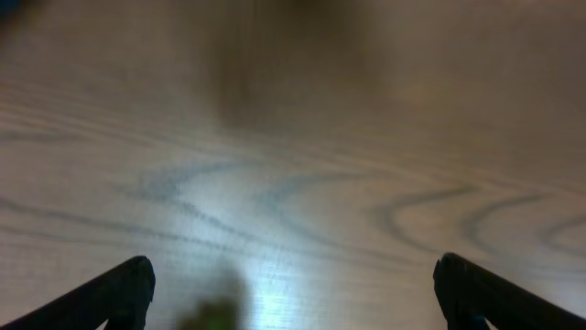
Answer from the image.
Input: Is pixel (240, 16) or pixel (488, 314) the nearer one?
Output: pixel (488, 314)
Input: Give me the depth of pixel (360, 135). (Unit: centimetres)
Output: 27.4
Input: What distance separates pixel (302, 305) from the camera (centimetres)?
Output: 28.7
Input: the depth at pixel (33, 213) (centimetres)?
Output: 24.0
